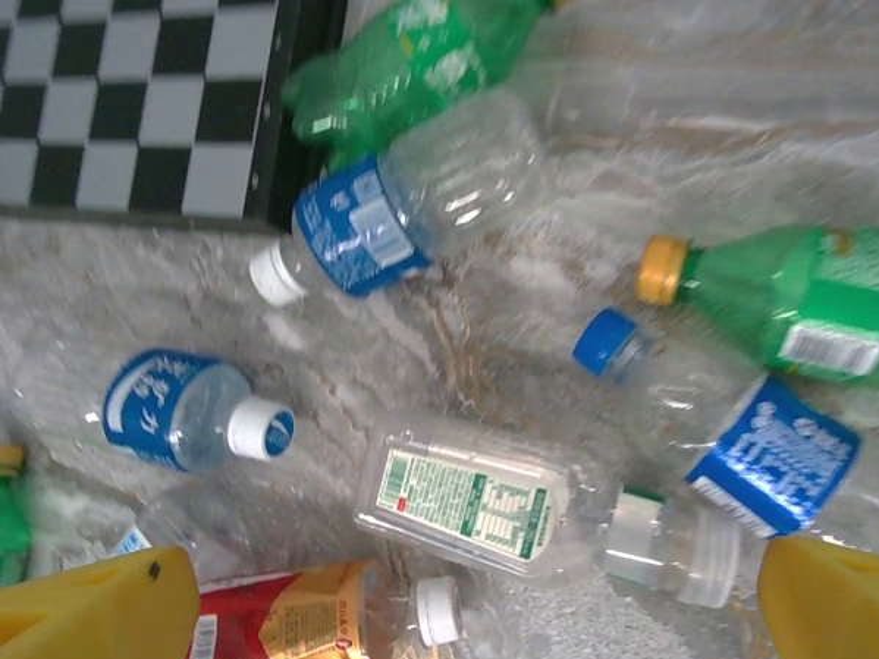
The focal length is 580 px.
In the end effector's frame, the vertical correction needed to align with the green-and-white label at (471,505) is 88 mm down.
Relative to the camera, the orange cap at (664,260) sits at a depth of 244 mm.
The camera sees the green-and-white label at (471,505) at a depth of 240 mm.
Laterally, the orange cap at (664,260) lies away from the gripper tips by 82 mm to the right.
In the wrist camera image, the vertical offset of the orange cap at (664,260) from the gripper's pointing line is 3 mm up.
